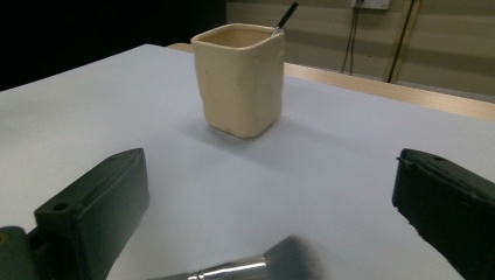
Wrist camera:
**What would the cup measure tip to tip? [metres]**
0.136

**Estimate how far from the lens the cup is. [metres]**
0.233

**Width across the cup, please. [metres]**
0.097

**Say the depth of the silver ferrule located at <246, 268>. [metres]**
0.164

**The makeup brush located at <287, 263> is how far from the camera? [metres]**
0.163

